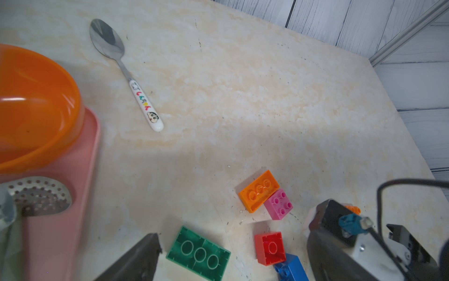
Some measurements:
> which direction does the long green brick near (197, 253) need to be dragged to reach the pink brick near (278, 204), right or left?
right
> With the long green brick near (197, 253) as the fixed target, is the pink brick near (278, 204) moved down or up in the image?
down
